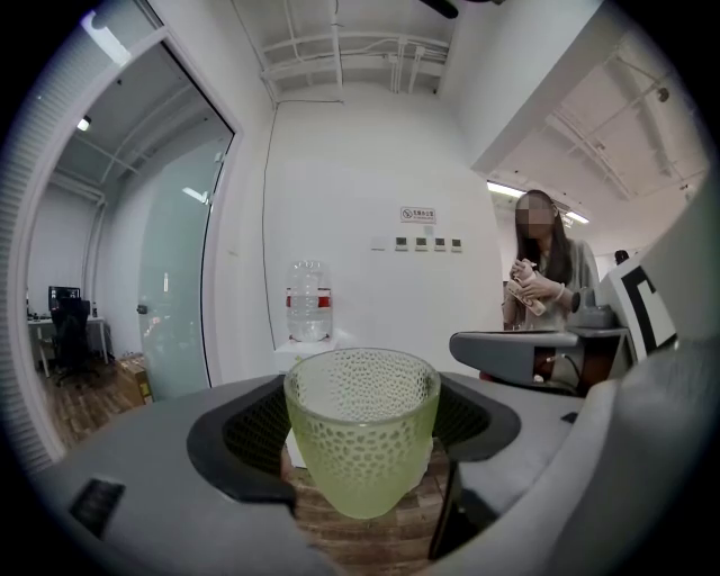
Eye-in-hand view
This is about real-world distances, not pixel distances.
**Now find how far pixel (380,375) is from pixel (338,322). A rough figure will do.**
40 inches

**What's the front-to-back distance from pixel (318,318) to pixel (497,302), relative to the camera? A rough figure will do.**
9 inches

**How far back from the lens is pixel (466,281)? A rough figure will do.**
44 inches

**Please report the distance between the lens and pixel (338,322). A rough figure will do.**
43 inches

**Depth reading at pixel (222,357)? A rough figure will do.**
35 inches

**What is the Euclidean distance between pixel (466,281) and pixel (464,260)? A rough figure will do.**
6 inches

**Is pixel (380,375) or pixel (464,260) the nearer one?**
pixel (380,375)

